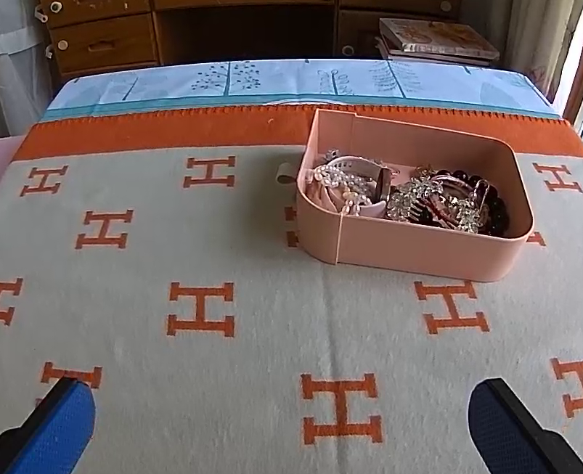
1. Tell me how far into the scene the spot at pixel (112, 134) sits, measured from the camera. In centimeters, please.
The distance between the lens and the spot at pixel (112, 134) is 44.7 centimeters.
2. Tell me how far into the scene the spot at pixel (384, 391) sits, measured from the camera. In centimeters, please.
The distance between the lens and the spot at pixel (384, 391) is 25.5 centimeters.
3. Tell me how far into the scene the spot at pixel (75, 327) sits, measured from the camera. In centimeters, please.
The distance between the lens and the spot at pixel (75, 327) is 28.4 centimeters.
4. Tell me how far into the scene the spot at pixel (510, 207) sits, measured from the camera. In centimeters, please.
The distance between the lens and the spot at pixel (510, 207) is 33.5 centimeters.
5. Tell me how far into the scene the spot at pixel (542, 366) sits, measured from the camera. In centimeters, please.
The distance between the lens and the spot at pixel (542, 366) is 26.0 centimeters.
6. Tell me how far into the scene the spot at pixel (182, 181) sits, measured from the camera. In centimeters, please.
The distance between the lens and the spot at pixel (182, 181) is 39.0 centimeters.
